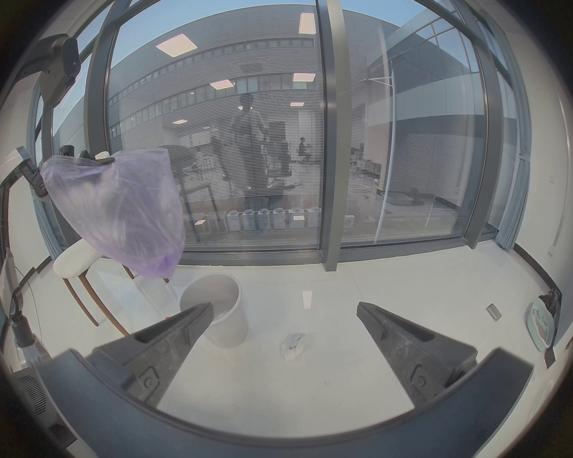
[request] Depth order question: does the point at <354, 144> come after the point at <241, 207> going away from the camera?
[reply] no
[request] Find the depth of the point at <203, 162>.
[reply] 73.6 centimetres
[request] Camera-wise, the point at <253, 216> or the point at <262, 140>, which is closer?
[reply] the point at <262, 140>
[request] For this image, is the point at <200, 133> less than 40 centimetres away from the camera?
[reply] no
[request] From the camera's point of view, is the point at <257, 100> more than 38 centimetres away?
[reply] yes
